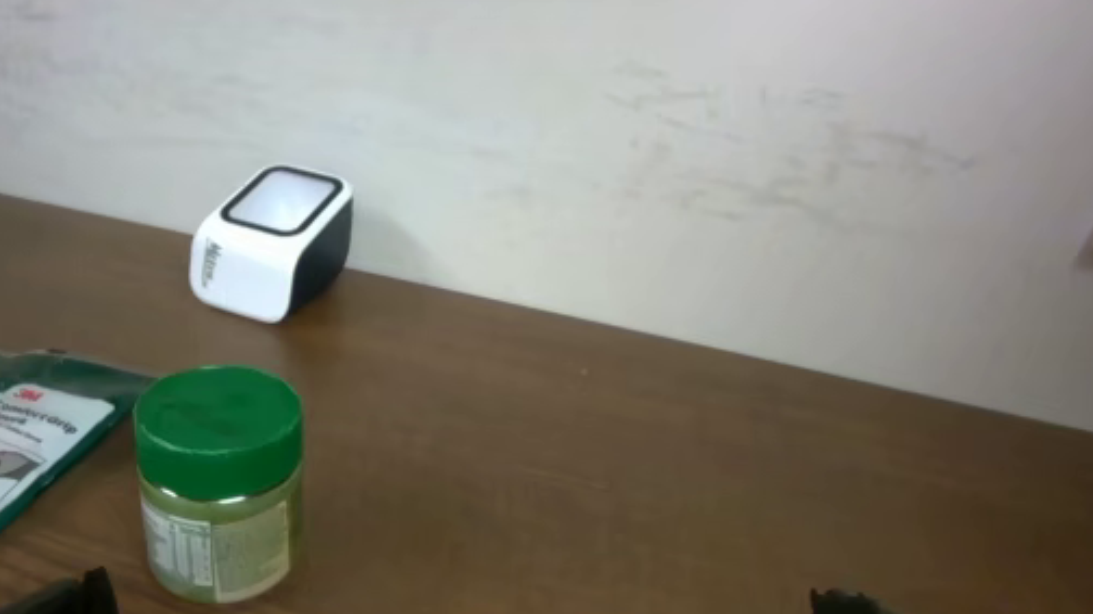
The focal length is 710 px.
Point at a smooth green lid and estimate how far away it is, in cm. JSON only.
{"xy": [220, 415], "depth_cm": 27.9}
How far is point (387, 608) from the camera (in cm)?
31.3
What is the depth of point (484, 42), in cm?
53.5
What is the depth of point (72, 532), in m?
0.33
